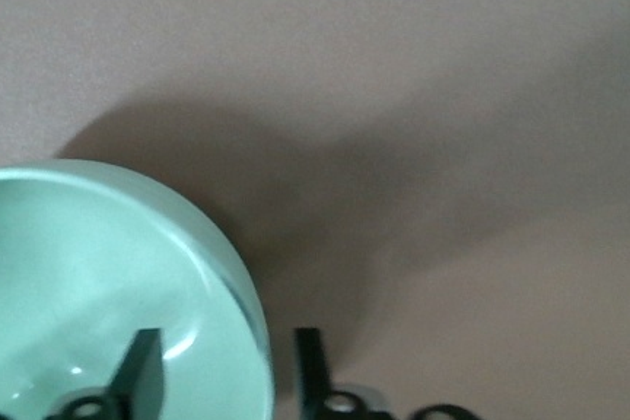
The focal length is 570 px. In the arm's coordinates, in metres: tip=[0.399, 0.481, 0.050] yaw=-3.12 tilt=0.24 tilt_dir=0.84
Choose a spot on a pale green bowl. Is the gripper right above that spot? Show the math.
Pale green bowl: pixel (8, 286)
Going straight down, the gripper lands at: (241, 319)
Error right in the image ~ -0.076 m
Error up in the image ~ 0.011 m
Image right, in the arm's axes = (cos(yaw), sin(yaw)) = (cos(-3.12), sin(-3.12)) = (-1.000, -0.022)
Image up, in the arm's axes = (-sin(yaw), cos(yaw)) = (0.022, -1.000)
Move = error right * image right + error up * image up = -0.076 * (-1.000, -0.022) + 0.011 * (0.022, -1.000) = (0.076, -0.009) m
Target = tip + move = (0.399, 0.481) + (0.076, -0.009) = (0.475, 0.472) m
Length of the move = sqrt(0.076**2 + (-0.009)**2) = 0.077 m
Lined up (within 0.02 m)? 0.077 >= 0.02, so no
